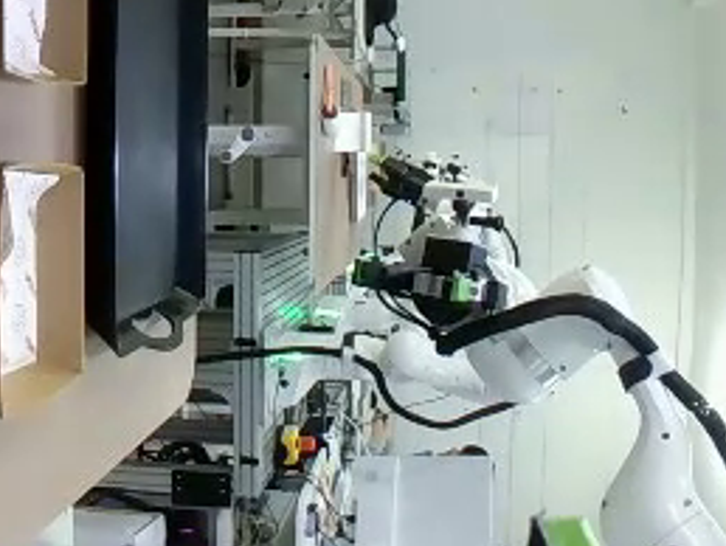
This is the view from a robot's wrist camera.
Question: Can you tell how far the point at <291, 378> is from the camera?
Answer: 2.673 m

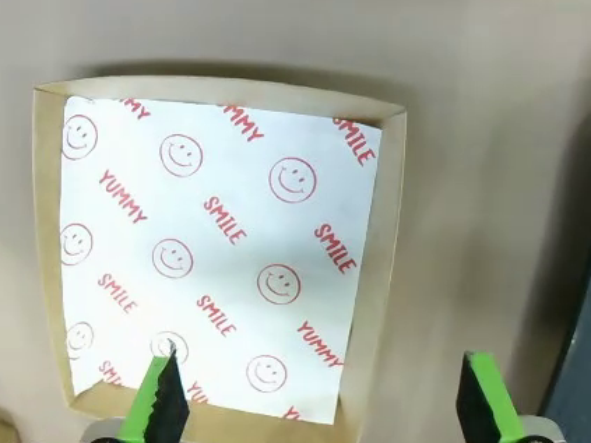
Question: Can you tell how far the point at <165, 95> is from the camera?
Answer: 0.184 m

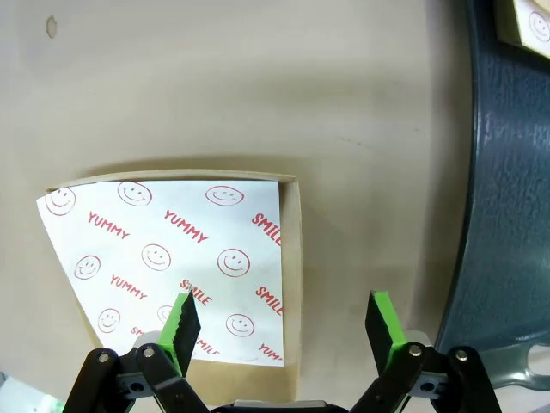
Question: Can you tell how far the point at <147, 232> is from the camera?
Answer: 0.158 m

